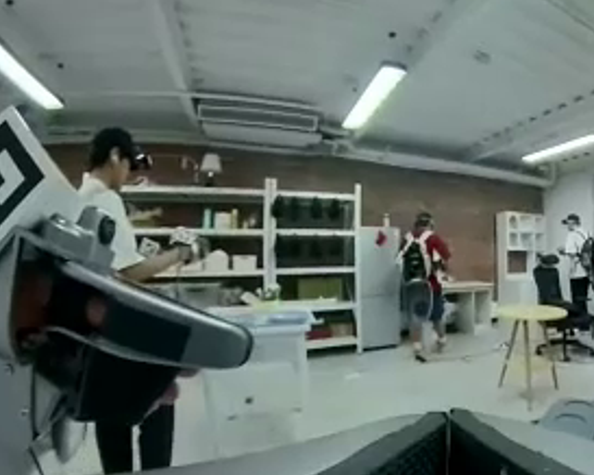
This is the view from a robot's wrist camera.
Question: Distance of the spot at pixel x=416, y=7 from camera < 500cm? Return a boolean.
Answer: True

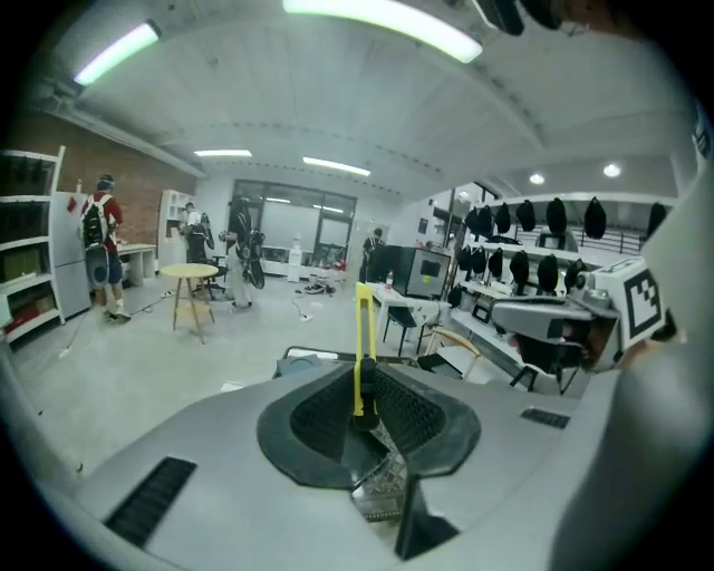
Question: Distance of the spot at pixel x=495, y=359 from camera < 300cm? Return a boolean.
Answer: True

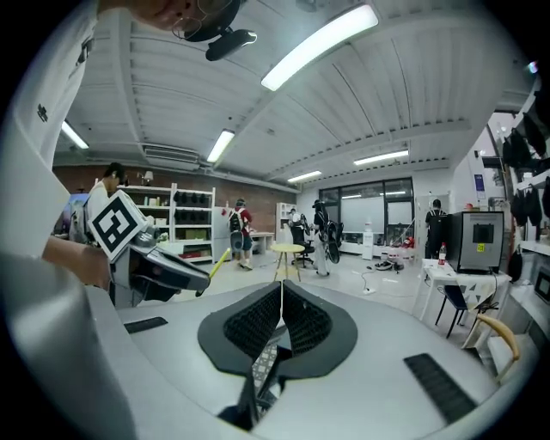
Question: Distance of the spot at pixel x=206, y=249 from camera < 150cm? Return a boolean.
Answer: False

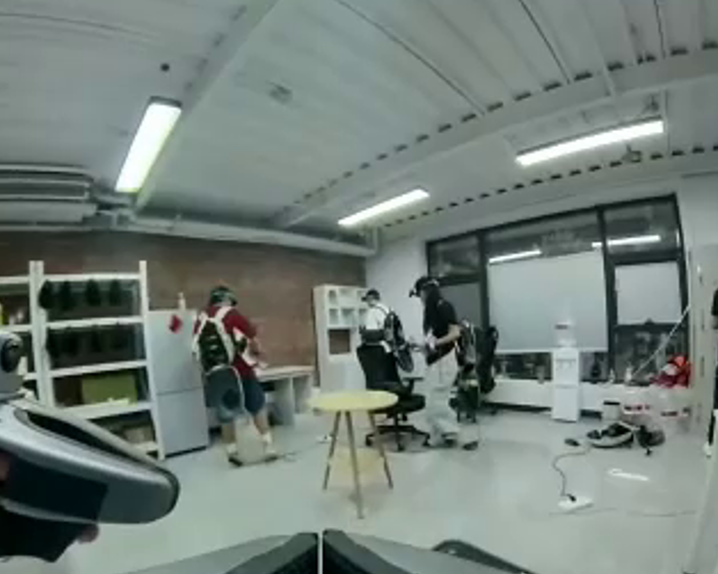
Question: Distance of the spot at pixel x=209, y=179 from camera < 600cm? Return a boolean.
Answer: True

